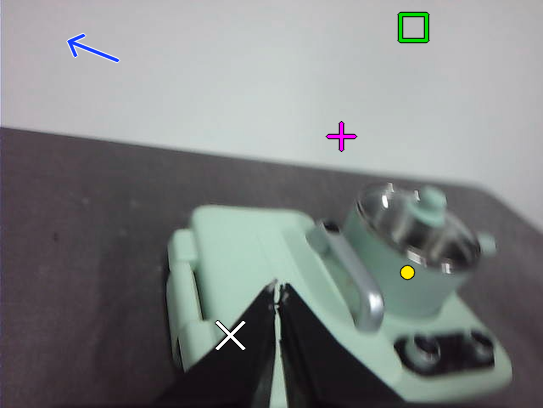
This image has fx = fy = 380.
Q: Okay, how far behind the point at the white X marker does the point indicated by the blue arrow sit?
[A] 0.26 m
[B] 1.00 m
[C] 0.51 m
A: C
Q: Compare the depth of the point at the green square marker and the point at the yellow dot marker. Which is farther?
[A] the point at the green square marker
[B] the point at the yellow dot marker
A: A
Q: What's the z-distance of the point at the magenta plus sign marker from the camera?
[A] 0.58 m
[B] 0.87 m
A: B
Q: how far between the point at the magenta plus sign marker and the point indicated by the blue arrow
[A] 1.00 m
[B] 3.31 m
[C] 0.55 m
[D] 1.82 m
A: C
